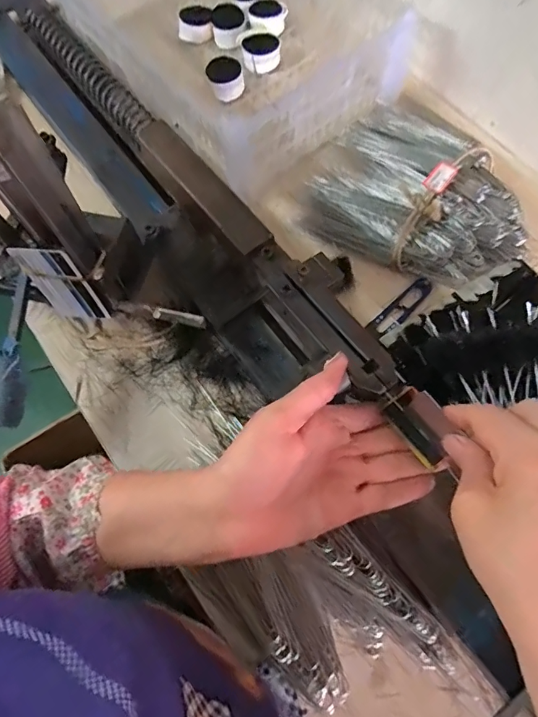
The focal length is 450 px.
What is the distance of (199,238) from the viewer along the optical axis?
1.512 feet

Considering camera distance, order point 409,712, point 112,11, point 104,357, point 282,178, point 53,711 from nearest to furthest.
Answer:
point 53,711, point 409,712, point 104,357, point 282,178, point 112,11

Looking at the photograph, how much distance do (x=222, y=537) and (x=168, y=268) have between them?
301mm

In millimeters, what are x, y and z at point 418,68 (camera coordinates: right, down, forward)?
(189, -367, 574)

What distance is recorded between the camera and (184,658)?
0.853 ft

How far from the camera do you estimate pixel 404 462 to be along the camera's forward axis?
0.301 m

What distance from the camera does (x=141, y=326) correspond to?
50.5cm

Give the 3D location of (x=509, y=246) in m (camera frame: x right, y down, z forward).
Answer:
(0.267, -0.124, 0.503)

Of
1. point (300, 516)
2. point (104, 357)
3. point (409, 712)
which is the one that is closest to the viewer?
point (300, 516)

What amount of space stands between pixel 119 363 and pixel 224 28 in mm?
482

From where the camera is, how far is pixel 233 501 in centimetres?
26.6

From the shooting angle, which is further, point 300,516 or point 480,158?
point 480,158

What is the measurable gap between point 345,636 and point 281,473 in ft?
0.738

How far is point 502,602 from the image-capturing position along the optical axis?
0.202m

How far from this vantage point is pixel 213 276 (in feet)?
1.529

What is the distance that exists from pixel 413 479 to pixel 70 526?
224mm

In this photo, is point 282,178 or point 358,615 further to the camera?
point 282,178

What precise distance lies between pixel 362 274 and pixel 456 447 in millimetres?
275

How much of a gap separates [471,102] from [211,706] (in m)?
0.672

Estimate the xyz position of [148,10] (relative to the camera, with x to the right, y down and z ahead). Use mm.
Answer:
(-172, -498, 651)

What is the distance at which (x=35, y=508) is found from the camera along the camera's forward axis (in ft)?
0.954

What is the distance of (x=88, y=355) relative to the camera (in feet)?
1.636

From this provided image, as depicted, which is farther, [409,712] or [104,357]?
[104,357]
